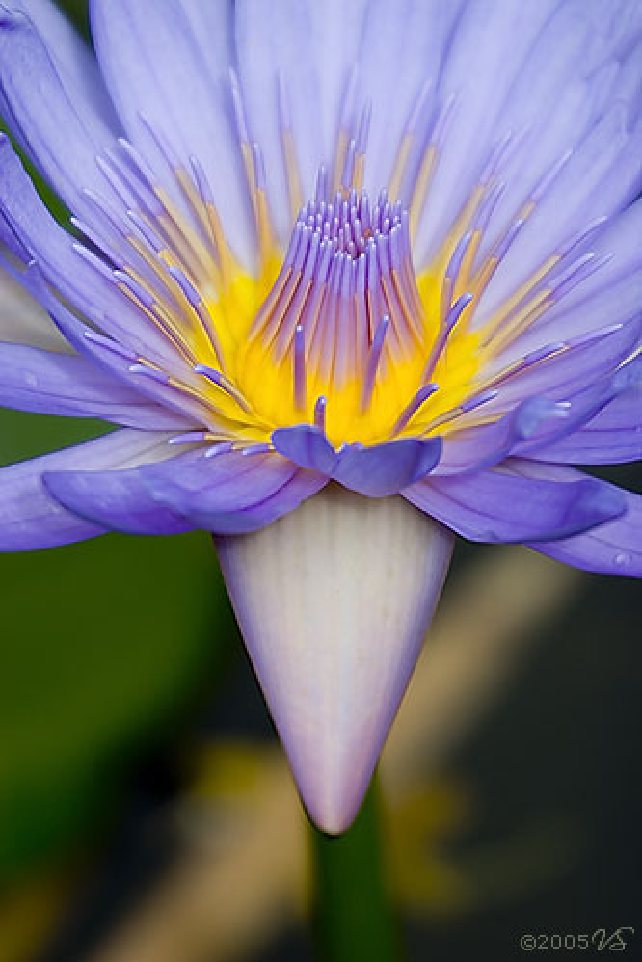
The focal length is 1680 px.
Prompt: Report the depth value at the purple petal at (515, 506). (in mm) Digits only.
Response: 203

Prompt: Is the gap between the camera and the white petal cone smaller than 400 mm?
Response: yes

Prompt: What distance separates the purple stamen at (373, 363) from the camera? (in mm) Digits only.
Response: 221

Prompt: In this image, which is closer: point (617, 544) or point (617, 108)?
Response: point (617, 544)

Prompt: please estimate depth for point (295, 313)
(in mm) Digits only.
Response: 229

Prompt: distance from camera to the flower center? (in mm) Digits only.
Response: 227

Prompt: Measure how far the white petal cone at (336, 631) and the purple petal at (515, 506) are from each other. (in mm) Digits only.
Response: 27

